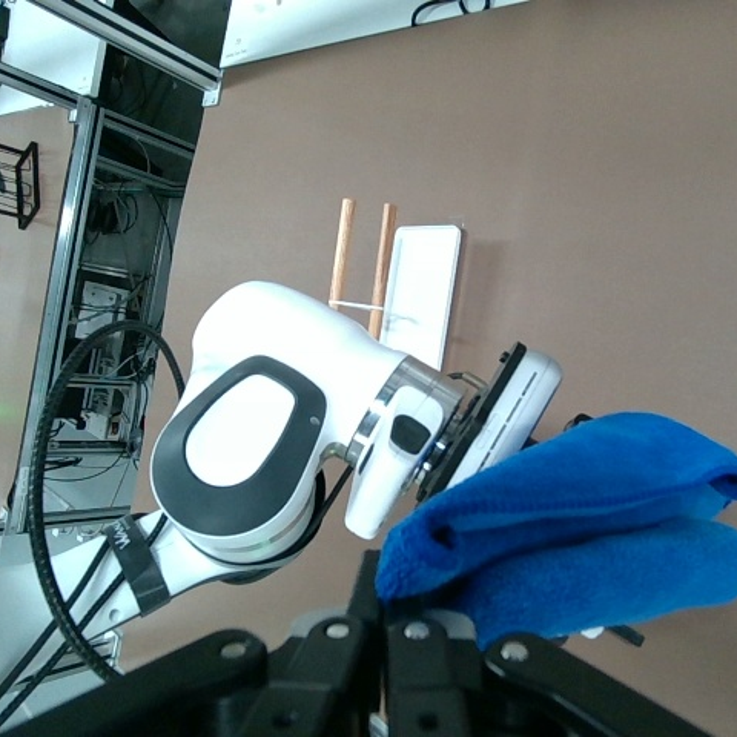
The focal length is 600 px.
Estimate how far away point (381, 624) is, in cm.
12.6
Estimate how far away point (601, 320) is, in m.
0.64
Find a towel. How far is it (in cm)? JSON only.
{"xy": [590, 530], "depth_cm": 16.3}
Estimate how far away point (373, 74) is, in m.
0.89
